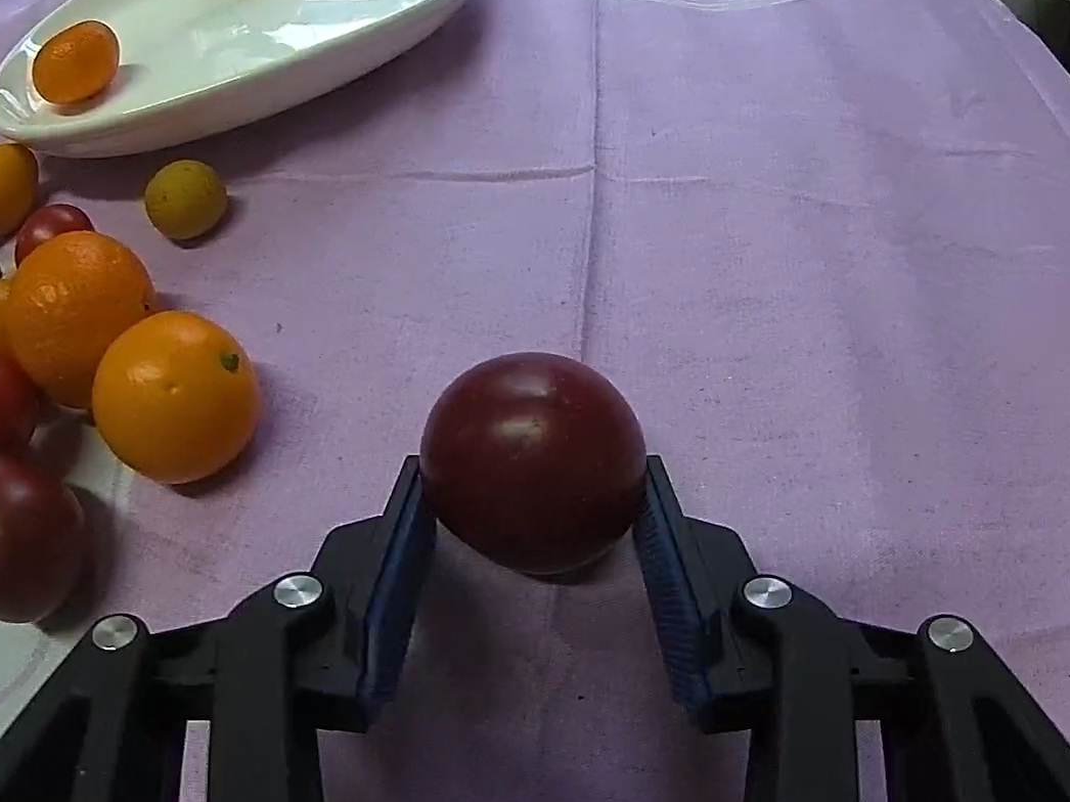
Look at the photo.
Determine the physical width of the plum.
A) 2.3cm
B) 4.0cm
B) 4.0cm

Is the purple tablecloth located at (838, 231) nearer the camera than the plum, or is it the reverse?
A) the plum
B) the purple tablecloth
A) the plum

